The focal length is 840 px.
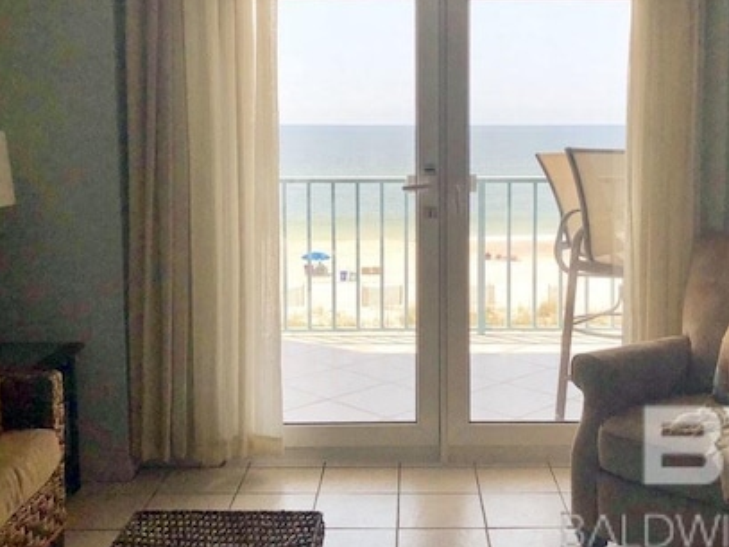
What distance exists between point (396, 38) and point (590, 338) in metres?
1.48

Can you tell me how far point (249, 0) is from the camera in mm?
3170

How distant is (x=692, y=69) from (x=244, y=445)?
229 centimetres

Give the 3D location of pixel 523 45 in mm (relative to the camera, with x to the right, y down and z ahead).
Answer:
(643, -918, 3286)

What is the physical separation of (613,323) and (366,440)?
114cm

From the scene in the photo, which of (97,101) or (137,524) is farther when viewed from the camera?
(97,101)

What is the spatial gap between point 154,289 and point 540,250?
61.7 inches

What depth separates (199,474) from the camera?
3.47 meters

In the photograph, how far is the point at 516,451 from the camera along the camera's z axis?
11.5 ft

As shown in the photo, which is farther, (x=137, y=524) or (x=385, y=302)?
(x=385, y=302)

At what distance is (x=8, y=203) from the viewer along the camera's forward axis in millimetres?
3003

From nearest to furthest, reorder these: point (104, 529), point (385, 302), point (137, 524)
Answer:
point (137, 524) → point (104, 529) → point (385, 302)

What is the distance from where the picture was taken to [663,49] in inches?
122

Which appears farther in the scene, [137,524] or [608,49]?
[608,49]

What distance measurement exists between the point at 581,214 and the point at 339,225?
3.30 ft

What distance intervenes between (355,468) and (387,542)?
2.03 ft

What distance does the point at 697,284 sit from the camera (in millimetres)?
3009

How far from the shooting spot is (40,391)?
8.68 ft

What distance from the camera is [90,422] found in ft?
11.3

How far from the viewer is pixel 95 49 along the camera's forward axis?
3.21 metres

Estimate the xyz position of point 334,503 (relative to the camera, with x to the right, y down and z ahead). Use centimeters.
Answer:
(-11, 84, 318)

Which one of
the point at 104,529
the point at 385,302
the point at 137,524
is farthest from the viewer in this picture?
the point at 385,302

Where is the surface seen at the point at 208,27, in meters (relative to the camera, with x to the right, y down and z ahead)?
(-0.59, -0.94, 3.19)
